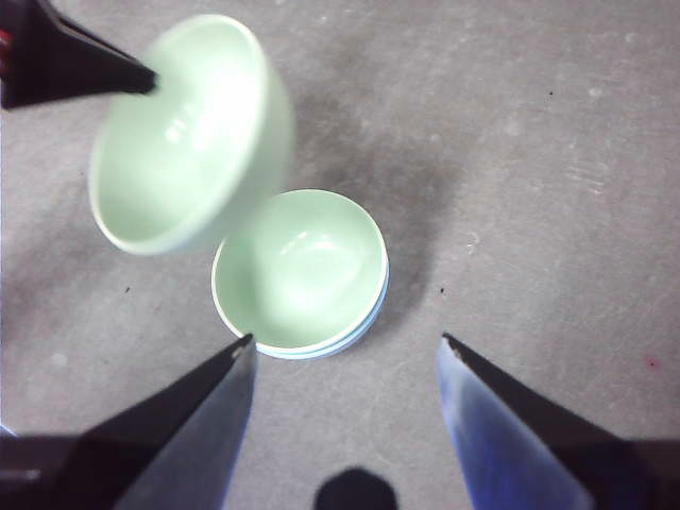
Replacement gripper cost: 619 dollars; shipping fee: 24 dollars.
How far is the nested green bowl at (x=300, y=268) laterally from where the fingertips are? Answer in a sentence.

Measured sideways from the fingers, the position of the nested green bowl at (x=300, y=268) is 4.2 cm to the left.

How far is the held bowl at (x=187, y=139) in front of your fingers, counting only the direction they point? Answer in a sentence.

Only counting the approach direction, the held bowl at (x=187, y=139) is forward of the fingertip plane by 22.9 cm.

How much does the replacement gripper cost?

The replacement gripper costs 619 dollars.

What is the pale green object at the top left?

It is a bowl, tilted and held up by a dark gripper.

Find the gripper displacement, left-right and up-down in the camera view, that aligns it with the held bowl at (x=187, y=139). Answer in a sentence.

To point right at the held bowl at (x=187, y=139), I need to shift 11.2 cm to the left and 2.5 cm up.

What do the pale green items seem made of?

They seem to be made of smooth plastic.

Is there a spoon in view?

No, there is no spoon in view.

